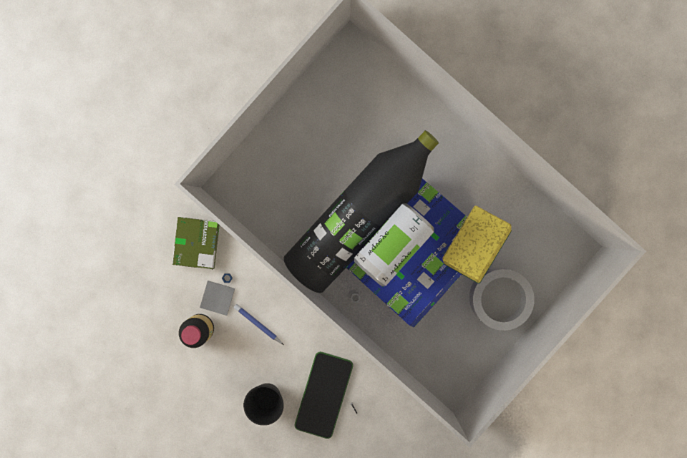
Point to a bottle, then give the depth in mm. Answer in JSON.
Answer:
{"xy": [358, 214], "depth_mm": 1509}

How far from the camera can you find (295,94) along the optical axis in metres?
1.67

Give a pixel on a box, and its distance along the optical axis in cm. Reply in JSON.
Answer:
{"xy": [195, 242], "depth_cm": 164.7}

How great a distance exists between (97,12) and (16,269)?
1.535 feet

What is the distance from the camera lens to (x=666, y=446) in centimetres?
168.2

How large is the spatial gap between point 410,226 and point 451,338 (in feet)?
0.96

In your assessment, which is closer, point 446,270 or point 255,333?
point 446,270

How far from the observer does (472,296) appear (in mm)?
1632

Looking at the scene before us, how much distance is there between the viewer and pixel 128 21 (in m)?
1.67

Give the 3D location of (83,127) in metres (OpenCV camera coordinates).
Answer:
(-0.452, -0.177, 1.672)

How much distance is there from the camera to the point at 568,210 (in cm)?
162.0

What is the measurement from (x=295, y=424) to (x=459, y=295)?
360 millimetres

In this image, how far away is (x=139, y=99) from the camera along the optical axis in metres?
1.67

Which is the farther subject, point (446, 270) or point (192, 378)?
point (192, 378)

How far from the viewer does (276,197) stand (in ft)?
5.48

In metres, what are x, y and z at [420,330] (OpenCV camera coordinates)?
(0.134, 0.176, 1.675)

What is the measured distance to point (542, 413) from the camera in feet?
5.51

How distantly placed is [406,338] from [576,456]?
1.188ft
